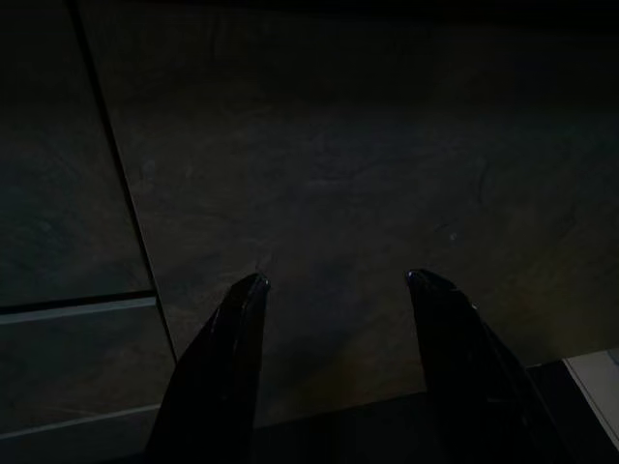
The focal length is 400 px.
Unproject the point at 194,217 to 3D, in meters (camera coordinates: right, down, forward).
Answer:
(-0.065, -0.007, 0.218)

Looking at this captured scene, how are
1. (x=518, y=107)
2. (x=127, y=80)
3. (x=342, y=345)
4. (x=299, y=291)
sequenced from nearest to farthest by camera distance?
(x=127, y=80) → (x=518, y=107) → (x=299, y=291) → (x=342, y=345)

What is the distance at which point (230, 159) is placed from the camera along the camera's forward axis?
7.76 inches

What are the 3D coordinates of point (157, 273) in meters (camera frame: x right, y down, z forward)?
(-0.095, 0.026, 0.242)

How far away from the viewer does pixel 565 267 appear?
35.5 cm

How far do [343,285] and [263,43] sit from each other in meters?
0.182

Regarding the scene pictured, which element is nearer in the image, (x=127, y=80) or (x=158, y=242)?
(x=127, y=80)

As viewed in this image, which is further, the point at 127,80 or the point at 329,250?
the point at 329,250

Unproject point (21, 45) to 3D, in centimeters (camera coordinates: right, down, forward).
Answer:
(-10.8, -6.9, 14.7)

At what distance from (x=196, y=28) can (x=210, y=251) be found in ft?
0.415

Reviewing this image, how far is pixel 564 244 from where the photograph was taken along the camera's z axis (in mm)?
327

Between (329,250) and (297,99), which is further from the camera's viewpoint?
(329,250)

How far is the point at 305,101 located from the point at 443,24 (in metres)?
0.069

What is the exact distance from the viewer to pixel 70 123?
0.169 metres

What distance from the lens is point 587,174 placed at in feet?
0.890

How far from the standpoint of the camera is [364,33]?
0.168 metres

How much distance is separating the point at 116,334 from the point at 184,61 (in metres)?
0.206

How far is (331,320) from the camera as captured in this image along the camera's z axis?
0.325m

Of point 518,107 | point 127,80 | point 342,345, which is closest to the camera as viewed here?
point 127,80

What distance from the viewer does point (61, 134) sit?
0.562 ft

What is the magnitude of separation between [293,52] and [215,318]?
0.416ft

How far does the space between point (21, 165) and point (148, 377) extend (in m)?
0.216

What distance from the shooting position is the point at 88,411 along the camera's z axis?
34.5 centimetres
